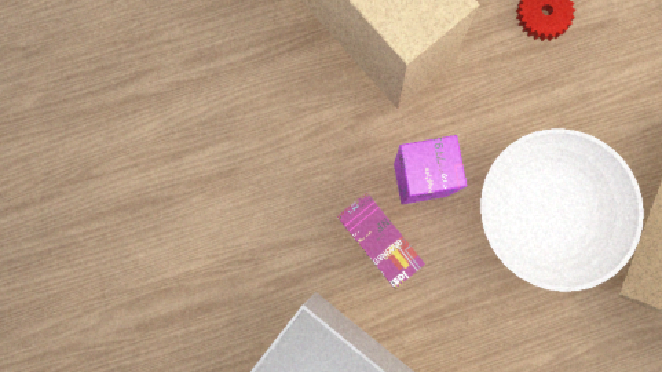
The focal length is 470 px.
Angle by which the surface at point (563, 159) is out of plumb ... 49 degrees
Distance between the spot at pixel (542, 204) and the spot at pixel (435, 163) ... 12.2 cm
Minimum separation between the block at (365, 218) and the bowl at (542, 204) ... 5.0 cm
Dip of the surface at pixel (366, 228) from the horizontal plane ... 0 degrees
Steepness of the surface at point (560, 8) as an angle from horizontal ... 1 degree
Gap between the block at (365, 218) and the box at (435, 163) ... 1.7 cm
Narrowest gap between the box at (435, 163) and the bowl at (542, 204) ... 2.0 cm
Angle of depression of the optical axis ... 82 degrees
